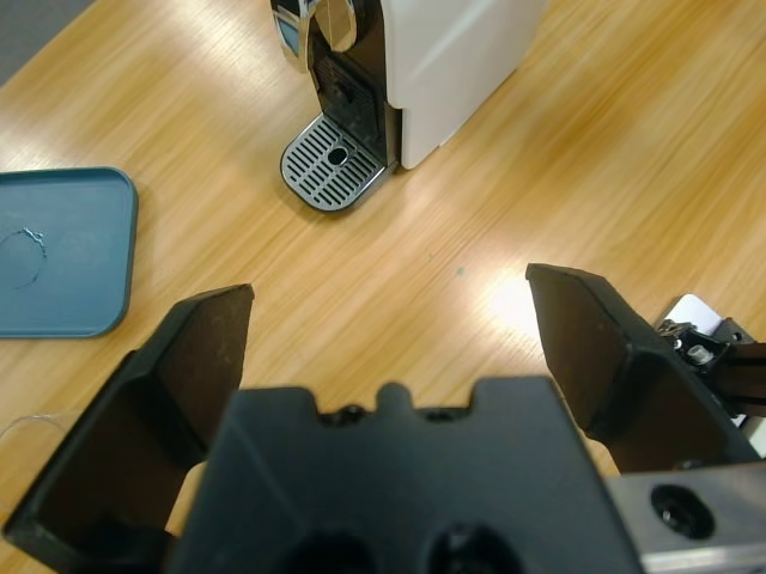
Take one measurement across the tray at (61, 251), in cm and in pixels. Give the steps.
Physical span ~ 17.2 cm
Opposite edges: (68, 169), (68, 337)
Span in the image = 337 - 169 = 168 px
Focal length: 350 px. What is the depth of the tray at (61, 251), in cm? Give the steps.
Distance = focal length * physical span / span in the image = 350 * 17.2 / 168 = 35.8 cm
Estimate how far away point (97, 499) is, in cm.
6.2
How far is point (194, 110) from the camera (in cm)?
37.0
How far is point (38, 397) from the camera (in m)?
0.33
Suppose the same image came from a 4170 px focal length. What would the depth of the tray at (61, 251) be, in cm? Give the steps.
Distance = focal length * physical span / span in the image = 4170 * 17.2 / 168 = 426.9 cm
